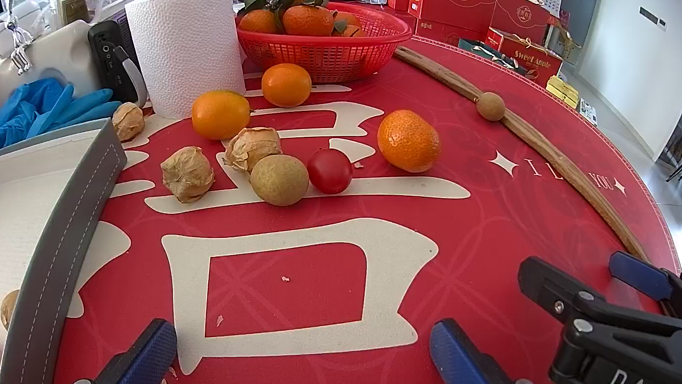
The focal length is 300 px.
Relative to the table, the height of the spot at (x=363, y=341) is 0mm.
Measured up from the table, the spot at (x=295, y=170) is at 21mm.
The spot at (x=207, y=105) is 28mm above the table.
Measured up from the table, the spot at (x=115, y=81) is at 30mm.
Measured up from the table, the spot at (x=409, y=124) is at 31mm.
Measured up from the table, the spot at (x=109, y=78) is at 35mm.
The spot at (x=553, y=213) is 0mm above the table.
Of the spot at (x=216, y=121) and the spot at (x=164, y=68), the spot at (x=216, y=121) is lower.
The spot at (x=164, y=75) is 39mm above the table.
